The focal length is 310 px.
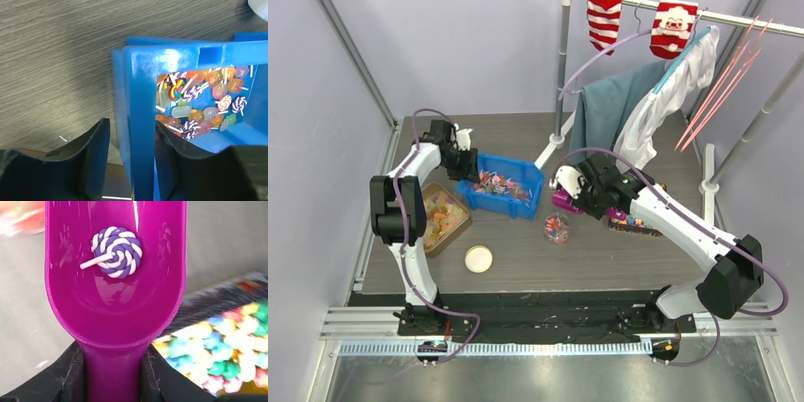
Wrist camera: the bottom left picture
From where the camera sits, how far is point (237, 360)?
0.363m

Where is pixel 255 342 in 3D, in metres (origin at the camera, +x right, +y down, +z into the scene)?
(0.139, 0.047, 0.355)

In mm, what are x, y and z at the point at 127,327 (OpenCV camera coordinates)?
(-3, 10, 124)

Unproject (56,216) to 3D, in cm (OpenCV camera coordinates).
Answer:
(-3.2, -3.5, 12.4)

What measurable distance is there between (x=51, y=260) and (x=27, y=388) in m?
0.057

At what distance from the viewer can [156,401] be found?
0.075 meters

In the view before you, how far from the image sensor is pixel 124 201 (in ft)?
0.444

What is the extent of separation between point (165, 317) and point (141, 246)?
37mm

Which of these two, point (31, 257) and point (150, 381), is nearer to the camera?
point (150, 381)

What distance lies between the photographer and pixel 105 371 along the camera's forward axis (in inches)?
4.59

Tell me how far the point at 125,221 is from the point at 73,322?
2.04 inches

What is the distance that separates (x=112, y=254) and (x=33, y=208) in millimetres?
112

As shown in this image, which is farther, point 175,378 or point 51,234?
point 51,234

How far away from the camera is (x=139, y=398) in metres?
0.124

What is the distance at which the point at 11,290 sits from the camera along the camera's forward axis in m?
0.268

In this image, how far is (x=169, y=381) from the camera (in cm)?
9.0

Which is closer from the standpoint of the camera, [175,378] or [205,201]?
[175,378]

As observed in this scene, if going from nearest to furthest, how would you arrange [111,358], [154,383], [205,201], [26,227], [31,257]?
[154,383] < [111,358] < [26,227] < [31,257] < [205,201]

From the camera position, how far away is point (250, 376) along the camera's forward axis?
37.2 cm

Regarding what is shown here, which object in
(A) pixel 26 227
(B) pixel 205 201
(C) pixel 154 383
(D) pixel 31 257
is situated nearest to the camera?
(C) pixel 154 383

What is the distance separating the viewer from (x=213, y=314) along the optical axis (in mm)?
275

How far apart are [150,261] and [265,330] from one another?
0.262m
